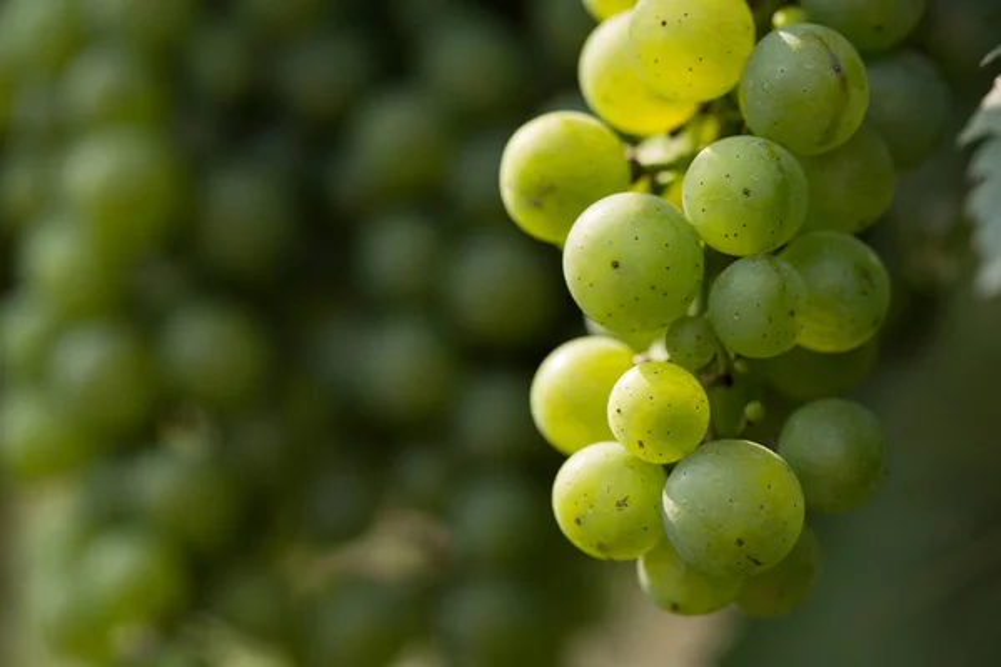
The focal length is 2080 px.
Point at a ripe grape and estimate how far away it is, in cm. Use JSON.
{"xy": [633, 262], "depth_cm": 21.2}
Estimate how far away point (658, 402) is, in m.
0.210
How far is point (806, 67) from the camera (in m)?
0.217
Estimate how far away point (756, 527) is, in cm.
20.7
